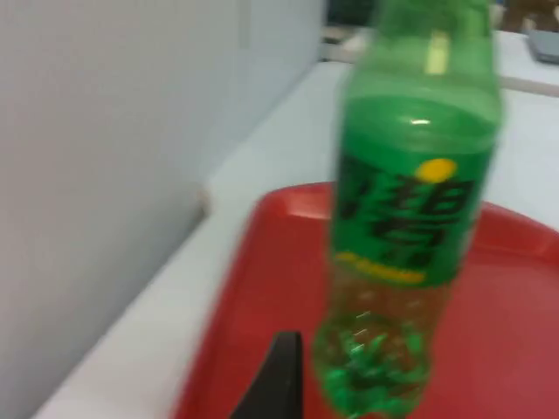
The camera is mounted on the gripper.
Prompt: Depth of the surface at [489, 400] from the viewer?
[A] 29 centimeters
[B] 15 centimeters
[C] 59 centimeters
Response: [A] 29 centimeters

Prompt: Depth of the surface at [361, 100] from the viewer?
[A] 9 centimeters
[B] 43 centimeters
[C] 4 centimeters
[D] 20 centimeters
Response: [D] 20 centimeters

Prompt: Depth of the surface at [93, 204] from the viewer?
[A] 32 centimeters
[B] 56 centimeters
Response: [A] 32 centimeters

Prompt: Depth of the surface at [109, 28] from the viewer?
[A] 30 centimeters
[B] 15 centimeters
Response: [A] 30 centimeters

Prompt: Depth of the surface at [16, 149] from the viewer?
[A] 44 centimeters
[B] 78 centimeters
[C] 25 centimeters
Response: [C] 25 centimeters

